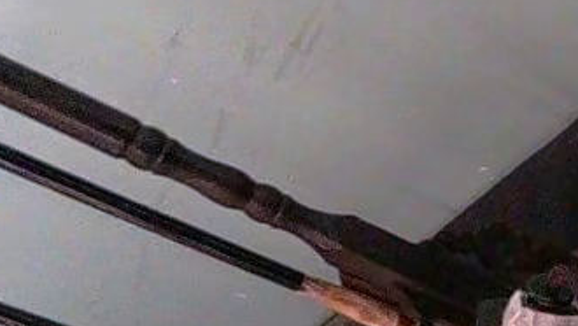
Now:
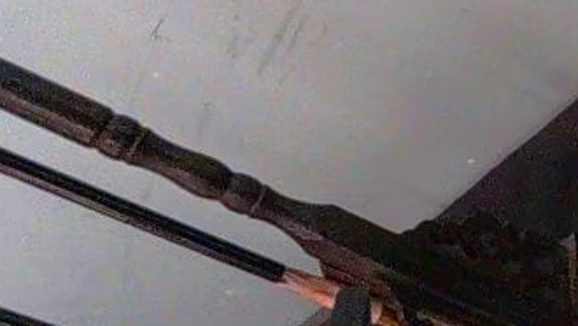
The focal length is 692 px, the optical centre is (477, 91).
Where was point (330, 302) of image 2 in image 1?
[348, 310]
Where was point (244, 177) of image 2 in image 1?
[266, 188]
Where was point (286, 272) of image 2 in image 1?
[305, 280]
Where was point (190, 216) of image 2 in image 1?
[208, 223]
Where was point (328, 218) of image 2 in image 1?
[347, 228]
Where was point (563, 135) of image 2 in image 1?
[575, 146]
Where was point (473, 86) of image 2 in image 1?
[487, 96]
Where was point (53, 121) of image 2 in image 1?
[82, 133]
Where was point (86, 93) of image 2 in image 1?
[105, 100]
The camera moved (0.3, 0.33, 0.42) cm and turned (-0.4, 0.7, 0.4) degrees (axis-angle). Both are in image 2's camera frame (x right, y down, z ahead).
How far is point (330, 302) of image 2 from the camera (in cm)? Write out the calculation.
Match in image 1: (348, 310)
Lens distortion: small
With the camera's turn undone = (348, 310) rotated by (0.4, -0.7, -0.4) degrees = (341, 306)
Shift in x = 341 - 330 = 11 px
Pixels from centre = 341 - 477 = -136 px
Depth = (focal length * move right - pixels from centre * move ahead) / shift = (692 * 0.3 - (-136) * 0.42) / 11 = (207.6 - (-57.12)) / 11 = 264.72 / 11 = 24.1 cm
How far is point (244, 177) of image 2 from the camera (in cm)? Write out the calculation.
Match in image 1: (266, 188)
Lens distortion: small
With the camera's turn undone = (266, 188) rotated by (0.4, -0.7, -0.4) degrees = (258, 185)
Shift in x = 258 - 244 = 14 px
Pixels from centre = 258 - 477 = -219 px
Depth = (focal length * move right - pixels from centre * move ahead) / shift = (692 * 0.3 - (-219) * 0.42) / 14 = (207.6 - (-91.98)) / 14 = 299.58 / 14 = 21.4 cm
